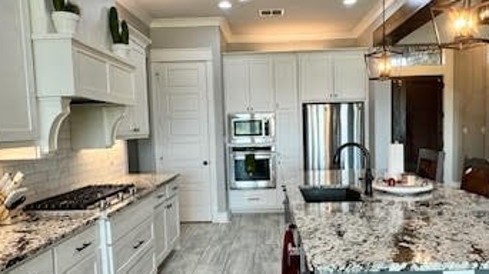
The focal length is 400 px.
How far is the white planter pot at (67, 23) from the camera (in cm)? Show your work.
Endpoints: (51, 18), (80, 18)
Actual size ≈ 17.0 cm
Size in pixels = 80 - 51 = 29 px
Depth = focal length · actual size / size in pixels = 400 · 17.0 / 29 = 234.5 cm
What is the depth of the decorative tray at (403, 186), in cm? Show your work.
Endpoints: (373, 187), (434, 187)
Actual size ≈ 38.9 cm
Size in pixels = 434 - 373 = 61 px
Depth = focal length · actual size / size in pixels = 400 · 38.9 / 61 = 255.1 cm
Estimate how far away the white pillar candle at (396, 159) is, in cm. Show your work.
Endpoints: (397, 142), (395, 177)
Actual size ≈ 24.6 cm
Size in pixels = √((397 - 395)² + (177 - 142)²) = 35 px
Depth = focal length · actual size / size in pixels = 400 · 24.6 / 35 = 281.1 cm
